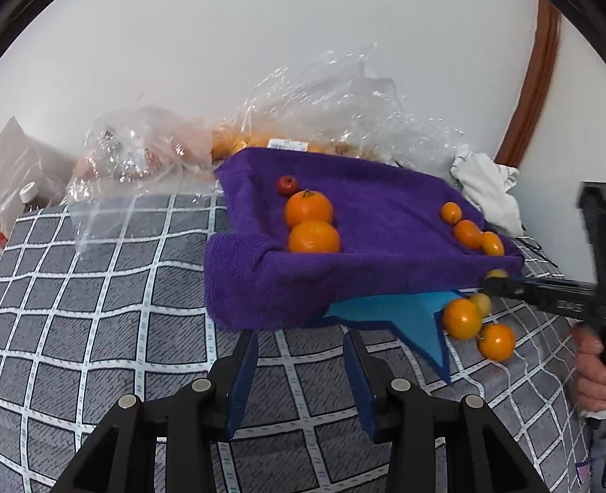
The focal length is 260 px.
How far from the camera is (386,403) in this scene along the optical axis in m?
0.06

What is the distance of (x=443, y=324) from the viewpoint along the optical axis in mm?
177

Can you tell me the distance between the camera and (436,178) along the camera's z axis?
0.38 m

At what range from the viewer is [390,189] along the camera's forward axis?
1.189ft

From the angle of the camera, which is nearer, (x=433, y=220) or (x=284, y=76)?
(x=433, y=220)

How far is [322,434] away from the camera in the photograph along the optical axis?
0.336 feet

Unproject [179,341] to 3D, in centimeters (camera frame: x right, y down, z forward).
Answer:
(-7.2, 5.4, 12.8)

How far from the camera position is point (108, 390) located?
0.09m

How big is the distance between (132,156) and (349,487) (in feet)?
1.11

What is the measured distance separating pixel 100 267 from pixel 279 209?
0.580 ft

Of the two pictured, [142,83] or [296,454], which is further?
[142,83]

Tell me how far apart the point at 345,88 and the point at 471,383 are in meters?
0.46

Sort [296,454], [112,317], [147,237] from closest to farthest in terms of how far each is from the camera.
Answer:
[296,454]
[112,317]
[147,237]

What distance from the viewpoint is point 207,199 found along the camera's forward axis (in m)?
0.25

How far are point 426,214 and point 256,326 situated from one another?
0.29 m

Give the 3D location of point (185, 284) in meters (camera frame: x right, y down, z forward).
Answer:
(-0.081, 0.025, 0.161)

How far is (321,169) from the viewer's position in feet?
1.08

